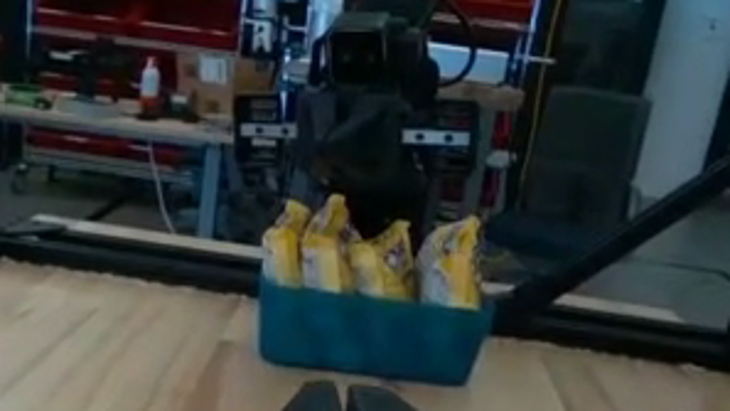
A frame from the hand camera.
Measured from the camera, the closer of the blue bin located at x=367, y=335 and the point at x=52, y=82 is the blue bin located at x=367, y=335.
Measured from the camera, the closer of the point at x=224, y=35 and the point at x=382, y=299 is the point at x=382, y=299.
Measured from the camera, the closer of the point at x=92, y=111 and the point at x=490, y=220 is the point at x=92, y=111.
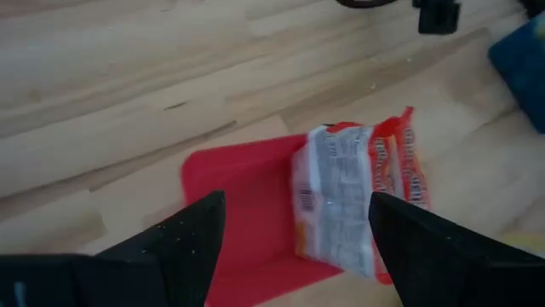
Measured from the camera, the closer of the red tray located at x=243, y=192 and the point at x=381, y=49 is the red tray located at x=243, y=192.
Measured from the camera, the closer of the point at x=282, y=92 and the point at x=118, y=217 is the point at x=118, y=217.
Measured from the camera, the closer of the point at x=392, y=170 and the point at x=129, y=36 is the point at x=392, y=170.
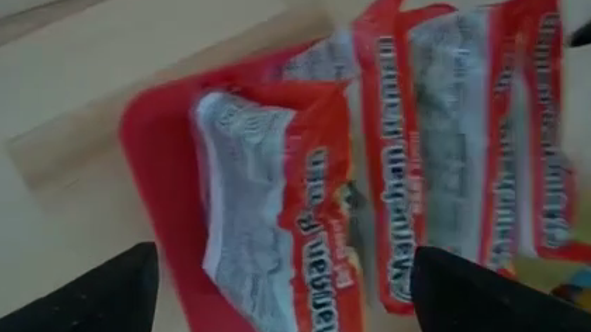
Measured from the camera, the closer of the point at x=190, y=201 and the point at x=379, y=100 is the point at x=379, y=100.
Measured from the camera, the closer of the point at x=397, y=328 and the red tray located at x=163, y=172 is the red tray located at x=163, y=172.
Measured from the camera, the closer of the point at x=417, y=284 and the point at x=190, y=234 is the point at x=417, y=284.
